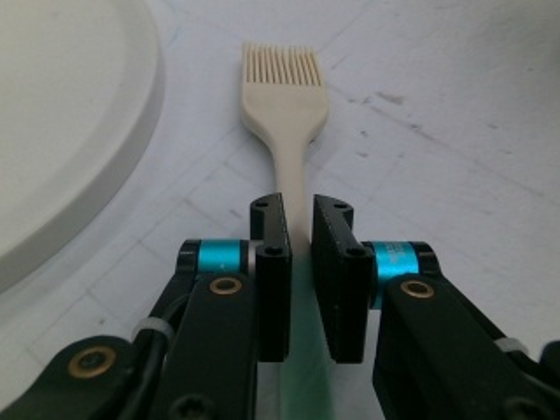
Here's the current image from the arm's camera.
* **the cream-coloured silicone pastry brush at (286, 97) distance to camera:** 135 mm
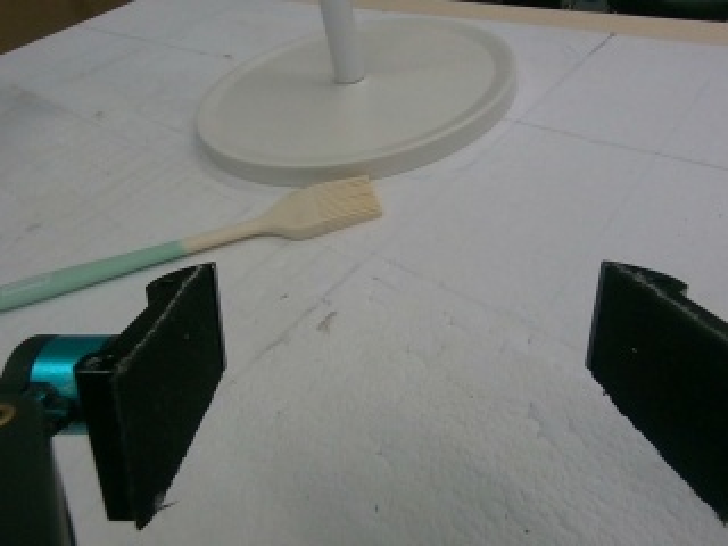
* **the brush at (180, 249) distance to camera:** 234 mm
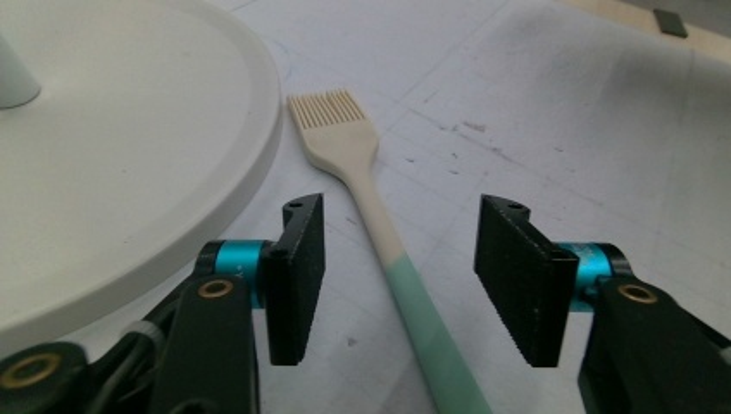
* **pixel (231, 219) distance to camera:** 134 mm
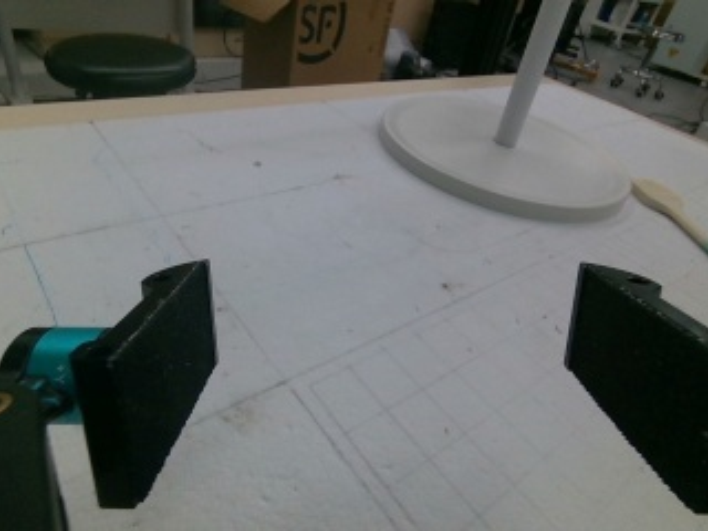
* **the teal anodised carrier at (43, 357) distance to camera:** 74 mm
